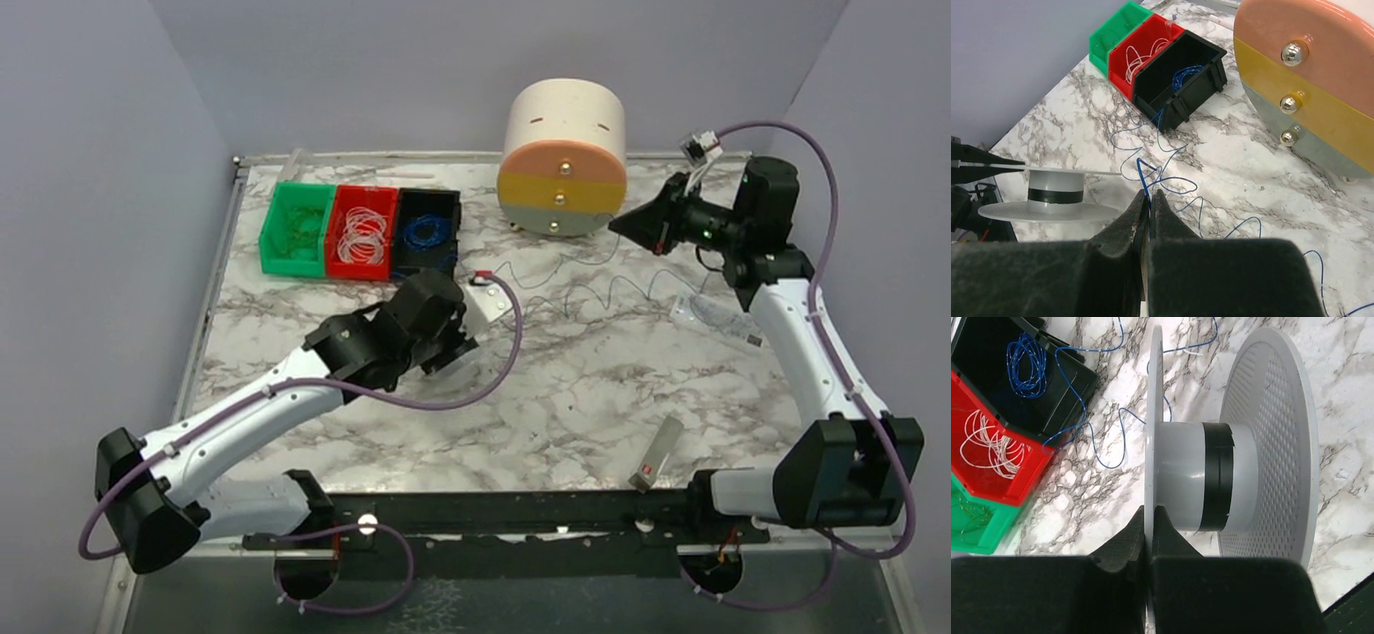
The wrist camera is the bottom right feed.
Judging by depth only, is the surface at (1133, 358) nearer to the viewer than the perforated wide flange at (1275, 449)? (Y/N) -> N
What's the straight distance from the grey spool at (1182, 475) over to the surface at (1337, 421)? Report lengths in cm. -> 20.1
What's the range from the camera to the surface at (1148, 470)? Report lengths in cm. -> 10.6
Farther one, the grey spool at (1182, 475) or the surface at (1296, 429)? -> grey spool at (1182, 475)
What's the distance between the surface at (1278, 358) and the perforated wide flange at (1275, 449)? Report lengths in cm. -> 4.5
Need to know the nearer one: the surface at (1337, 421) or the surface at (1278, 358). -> surface at (1278, 358)
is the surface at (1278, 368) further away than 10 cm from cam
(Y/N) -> Y
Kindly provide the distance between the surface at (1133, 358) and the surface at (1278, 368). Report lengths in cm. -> 24.8
